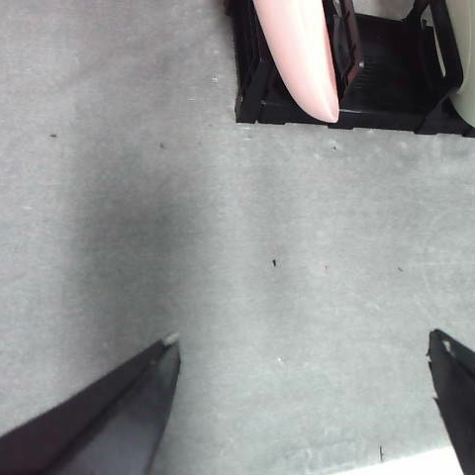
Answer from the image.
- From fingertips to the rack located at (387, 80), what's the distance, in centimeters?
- My estimate: 35 centimeters.
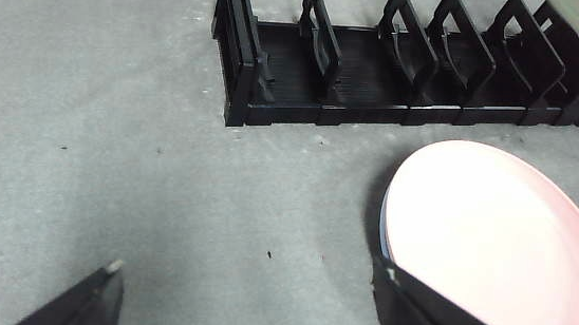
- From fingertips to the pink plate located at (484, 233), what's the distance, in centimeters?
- My estimate: 35 centimeters.
